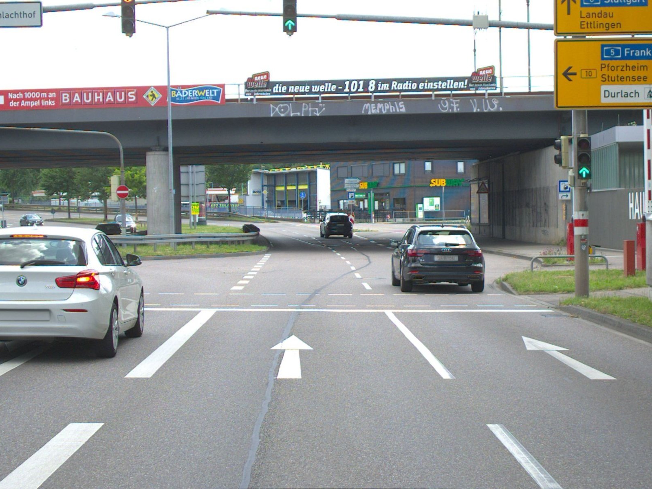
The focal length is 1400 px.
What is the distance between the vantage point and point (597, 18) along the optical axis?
26522mm

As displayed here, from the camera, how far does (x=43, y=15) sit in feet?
86.8

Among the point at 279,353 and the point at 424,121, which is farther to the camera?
the point at 424,121

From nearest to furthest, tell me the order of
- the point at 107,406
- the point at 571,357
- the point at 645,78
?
the point at 107,406 < the point at 571,357 < the point at 645,78

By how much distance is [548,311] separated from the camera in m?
23.6

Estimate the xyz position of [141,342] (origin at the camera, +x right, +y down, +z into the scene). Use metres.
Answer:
(-2.27, 1.20, 17.18)

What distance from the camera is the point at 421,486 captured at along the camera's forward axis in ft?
26.6

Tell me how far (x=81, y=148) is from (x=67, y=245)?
58.7 m

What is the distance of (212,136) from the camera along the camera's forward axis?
69625mm

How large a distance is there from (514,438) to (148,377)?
15.3ft

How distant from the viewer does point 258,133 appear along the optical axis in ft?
228

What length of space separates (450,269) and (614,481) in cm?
2011

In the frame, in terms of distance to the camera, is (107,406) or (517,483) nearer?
(517,483)

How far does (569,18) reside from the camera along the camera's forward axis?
87.2ft

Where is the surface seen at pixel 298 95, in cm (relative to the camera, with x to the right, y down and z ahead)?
(-133, -723, 6809)

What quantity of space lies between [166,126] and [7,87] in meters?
7.97

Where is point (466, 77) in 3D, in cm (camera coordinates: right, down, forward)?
(664, -782, 6587)

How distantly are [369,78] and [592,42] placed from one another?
1589 inches

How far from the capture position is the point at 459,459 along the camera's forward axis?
9059mm

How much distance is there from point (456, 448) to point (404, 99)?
189 feet

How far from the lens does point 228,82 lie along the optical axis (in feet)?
221

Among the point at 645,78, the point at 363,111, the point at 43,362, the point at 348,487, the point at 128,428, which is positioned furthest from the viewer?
the point at 363,111

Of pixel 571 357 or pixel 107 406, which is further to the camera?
pixel 571 357
